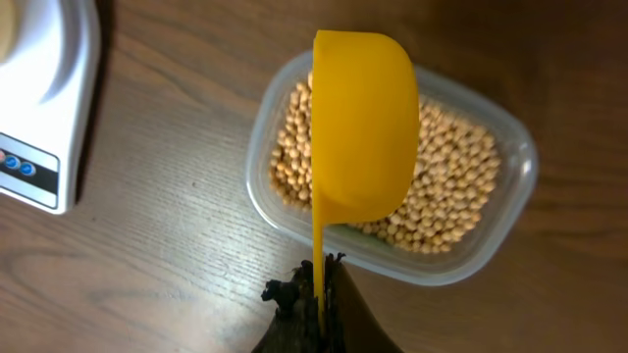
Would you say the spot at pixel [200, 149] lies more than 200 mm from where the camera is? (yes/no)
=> Yes.
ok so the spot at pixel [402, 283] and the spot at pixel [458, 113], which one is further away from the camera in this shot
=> The spot at pixel [402, 283].
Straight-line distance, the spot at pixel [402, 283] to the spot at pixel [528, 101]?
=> 177 mm.
